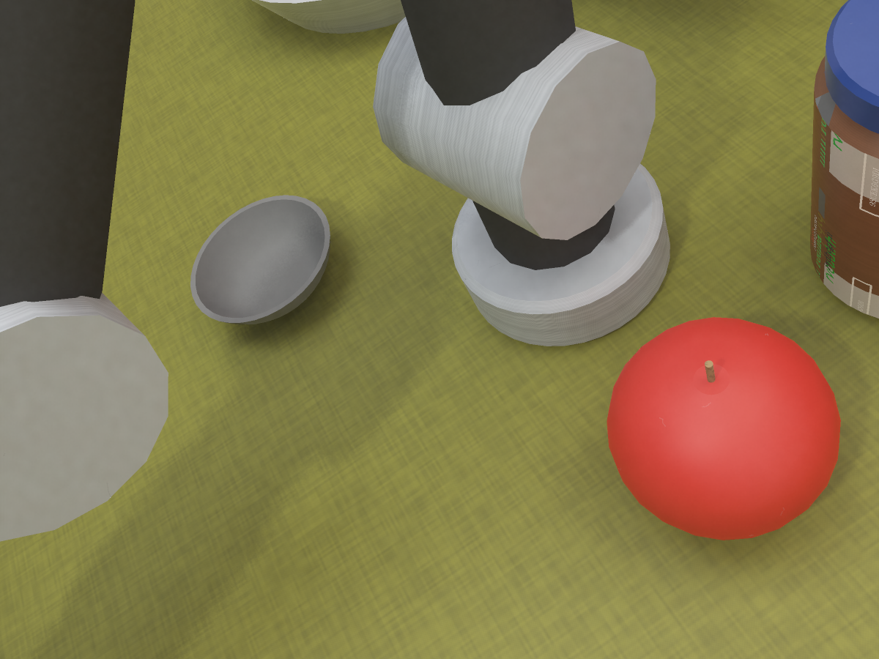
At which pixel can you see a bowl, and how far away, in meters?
(261, 261), 0.470 meters

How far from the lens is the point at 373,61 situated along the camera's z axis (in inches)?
21.17

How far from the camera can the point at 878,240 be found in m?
0.296

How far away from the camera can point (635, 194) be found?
36.8cm

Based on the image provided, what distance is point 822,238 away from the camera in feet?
1.074

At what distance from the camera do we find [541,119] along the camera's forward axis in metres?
0.275

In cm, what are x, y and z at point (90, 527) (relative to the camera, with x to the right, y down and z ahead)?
(-17.2, 9.8, 41.7)

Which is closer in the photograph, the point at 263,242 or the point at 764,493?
the point at 764,493

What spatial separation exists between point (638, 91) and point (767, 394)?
0.117 meters

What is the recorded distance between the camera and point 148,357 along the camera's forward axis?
245 mm

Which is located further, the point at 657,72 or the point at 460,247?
the point at 657,72

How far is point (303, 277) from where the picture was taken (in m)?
0.453

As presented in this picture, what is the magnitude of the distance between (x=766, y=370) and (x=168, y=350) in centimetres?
31.9

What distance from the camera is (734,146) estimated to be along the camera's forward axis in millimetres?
407

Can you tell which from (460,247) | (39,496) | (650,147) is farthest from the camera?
(650,147)

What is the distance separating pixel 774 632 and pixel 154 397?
0.221 metres

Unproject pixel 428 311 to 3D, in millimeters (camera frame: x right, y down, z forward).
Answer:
(-6, -9, 417)

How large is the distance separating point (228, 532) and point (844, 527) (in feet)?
0.846
